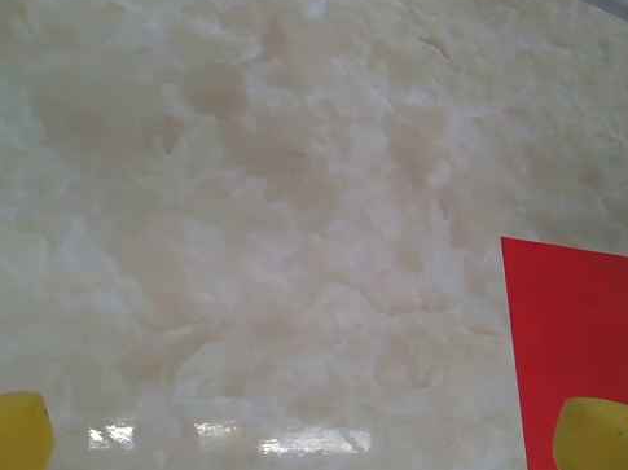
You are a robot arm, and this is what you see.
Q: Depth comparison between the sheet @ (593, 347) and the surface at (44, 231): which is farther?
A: The sheet @ (593, 347)
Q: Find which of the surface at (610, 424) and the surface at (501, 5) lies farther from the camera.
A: The surface at (501, 5)
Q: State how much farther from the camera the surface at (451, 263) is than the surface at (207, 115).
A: 46 mm
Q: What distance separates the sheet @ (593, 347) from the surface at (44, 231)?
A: 353 mm
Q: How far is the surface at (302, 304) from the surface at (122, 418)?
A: 103 mm
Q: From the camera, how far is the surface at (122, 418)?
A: 220 mm
